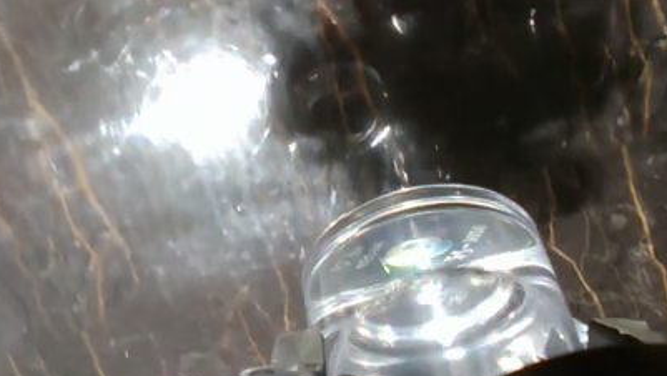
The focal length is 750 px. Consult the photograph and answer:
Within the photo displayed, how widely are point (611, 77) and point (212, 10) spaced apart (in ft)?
0.657

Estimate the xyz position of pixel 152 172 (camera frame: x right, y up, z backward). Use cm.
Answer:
(-9.1, 0.8, -37.6)

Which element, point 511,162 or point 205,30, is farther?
point 511,162

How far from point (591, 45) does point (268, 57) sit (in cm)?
16.0

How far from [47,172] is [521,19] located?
0.245 metres

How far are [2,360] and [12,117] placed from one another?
0.129 m

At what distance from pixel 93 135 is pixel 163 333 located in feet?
0.361

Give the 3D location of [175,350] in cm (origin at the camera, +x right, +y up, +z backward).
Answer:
(-8.4, -8.6, -40.1)

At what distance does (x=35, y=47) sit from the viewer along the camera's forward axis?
35.6 centimetres

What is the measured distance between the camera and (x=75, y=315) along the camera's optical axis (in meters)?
0.392

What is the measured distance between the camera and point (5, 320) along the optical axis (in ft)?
1.281

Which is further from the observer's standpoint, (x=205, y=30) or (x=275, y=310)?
(x=275, y=310)

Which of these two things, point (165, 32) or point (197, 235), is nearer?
point (165, 32)

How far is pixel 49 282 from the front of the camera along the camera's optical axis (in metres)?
0.387

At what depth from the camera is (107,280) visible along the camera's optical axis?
389mm

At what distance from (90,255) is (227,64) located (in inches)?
4.76

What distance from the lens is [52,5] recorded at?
0.352 meters

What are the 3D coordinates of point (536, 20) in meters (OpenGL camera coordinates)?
(0.099, 0.082, -0.369)

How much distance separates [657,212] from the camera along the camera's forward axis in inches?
15.70

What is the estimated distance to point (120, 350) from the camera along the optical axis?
0.399m

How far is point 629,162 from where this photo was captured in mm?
391
